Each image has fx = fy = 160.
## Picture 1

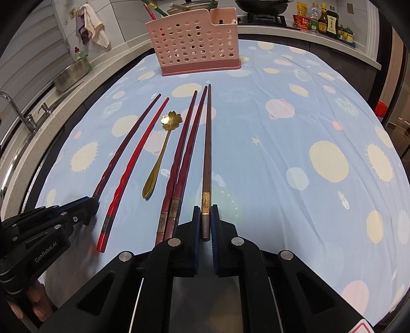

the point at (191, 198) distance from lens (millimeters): 137
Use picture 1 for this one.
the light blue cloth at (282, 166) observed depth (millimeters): 138
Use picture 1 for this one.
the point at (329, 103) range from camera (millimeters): 182
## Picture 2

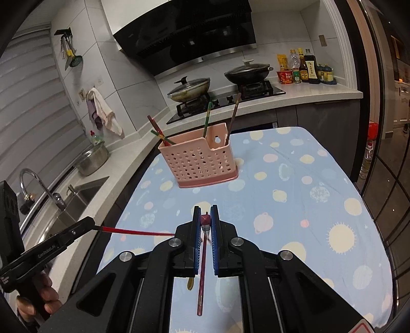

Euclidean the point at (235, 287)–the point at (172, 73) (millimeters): 1464
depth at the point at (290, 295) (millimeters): 43
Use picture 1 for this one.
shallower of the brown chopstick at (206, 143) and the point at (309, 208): point at (309, 208)
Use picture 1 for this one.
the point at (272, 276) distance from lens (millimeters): 61
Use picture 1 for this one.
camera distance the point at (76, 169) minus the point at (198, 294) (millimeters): 101
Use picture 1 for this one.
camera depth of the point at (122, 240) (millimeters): 123
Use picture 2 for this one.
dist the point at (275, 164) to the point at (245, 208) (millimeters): 172
